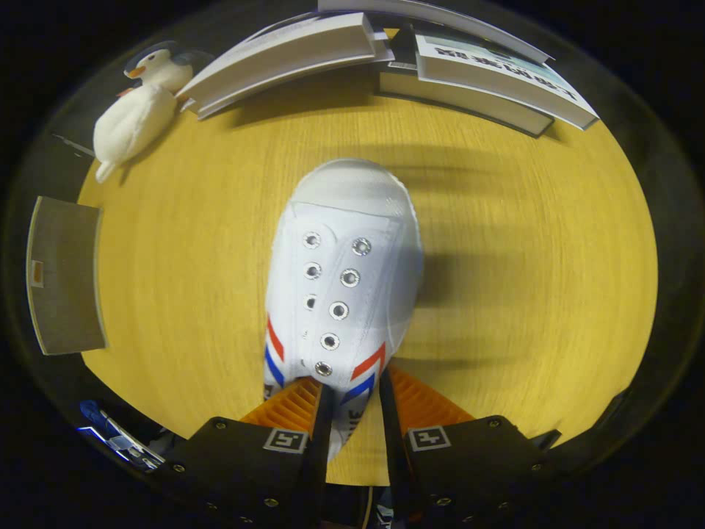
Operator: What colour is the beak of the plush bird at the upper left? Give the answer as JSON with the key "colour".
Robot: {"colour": "orange"}
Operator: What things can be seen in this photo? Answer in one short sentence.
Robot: A shoe, some books, a plush bird and a grey box-like object are around a wooden tabletop, with a gripper at the bottom edge.
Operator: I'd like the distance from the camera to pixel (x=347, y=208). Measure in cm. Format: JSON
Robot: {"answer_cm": 11.2}
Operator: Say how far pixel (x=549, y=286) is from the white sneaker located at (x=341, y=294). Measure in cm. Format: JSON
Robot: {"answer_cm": 15.8}
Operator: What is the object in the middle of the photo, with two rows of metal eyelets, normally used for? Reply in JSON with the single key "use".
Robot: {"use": "wearing on the foot"}
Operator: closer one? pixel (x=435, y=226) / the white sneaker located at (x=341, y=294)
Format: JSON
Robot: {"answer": "white sneaker located at (x=341, y=294)"}
